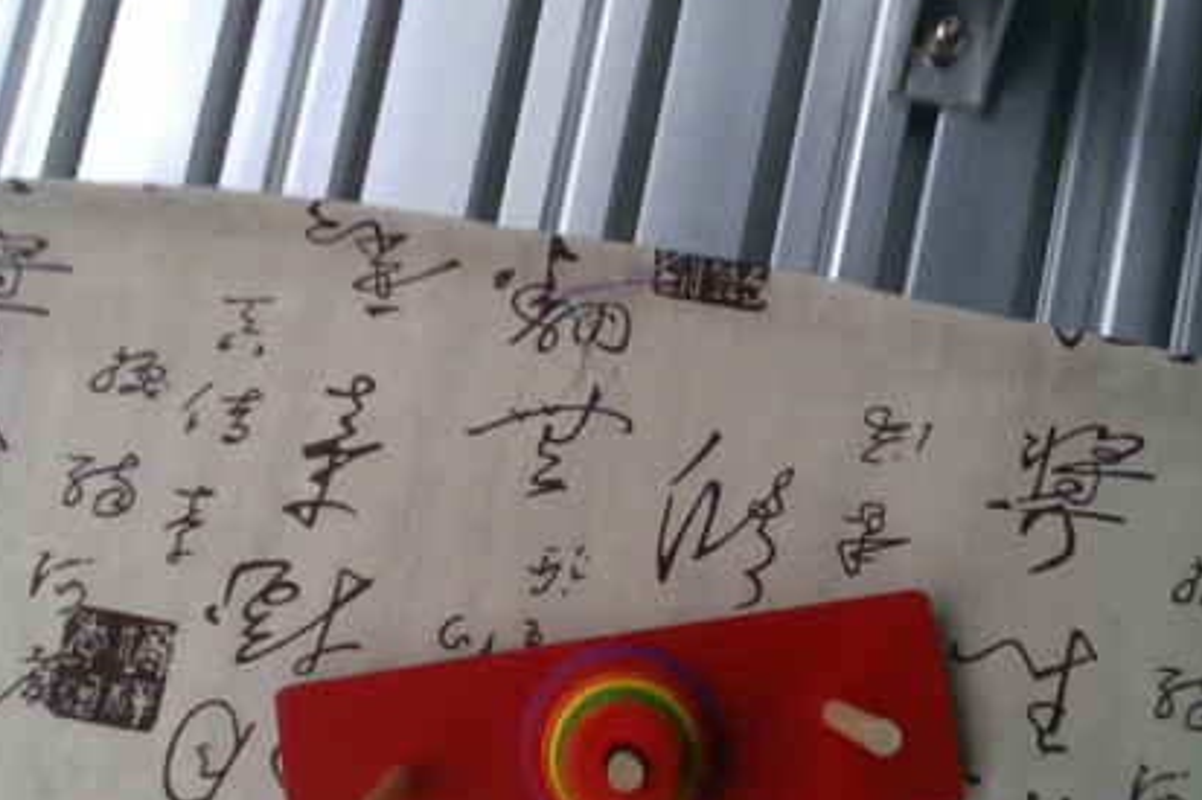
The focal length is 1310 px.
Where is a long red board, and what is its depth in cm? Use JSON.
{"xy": [429, 757], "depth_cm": 34.5}
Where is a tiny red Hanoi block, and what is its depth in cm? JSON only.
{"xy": [595, 752], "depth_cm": 30.1}
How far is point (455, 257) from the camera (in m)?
0.355
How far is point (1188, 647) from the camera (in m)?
0.363
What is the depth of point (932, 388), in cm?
36.5
